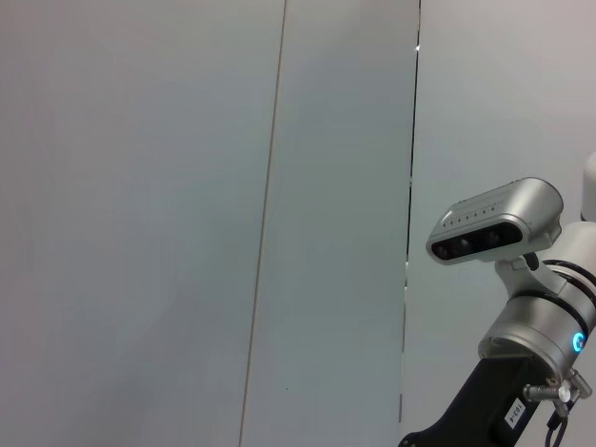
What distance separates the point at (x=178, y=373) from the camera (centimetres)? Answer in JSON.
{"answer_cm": 53.0}
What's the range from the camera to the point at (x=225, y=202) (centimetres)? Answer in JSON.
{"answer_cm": 60.1}
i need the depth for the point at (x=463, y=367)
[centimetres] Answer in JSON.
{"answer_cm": 89.7}
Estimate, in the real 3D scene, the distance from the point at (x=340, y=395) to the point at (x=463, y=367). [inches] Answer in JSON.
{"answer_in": 9.2}
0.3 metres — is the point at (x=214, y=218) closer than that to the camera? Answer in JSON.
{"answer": false}
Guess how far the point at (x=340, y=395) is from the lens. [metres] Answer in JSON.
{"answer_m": 0.771}
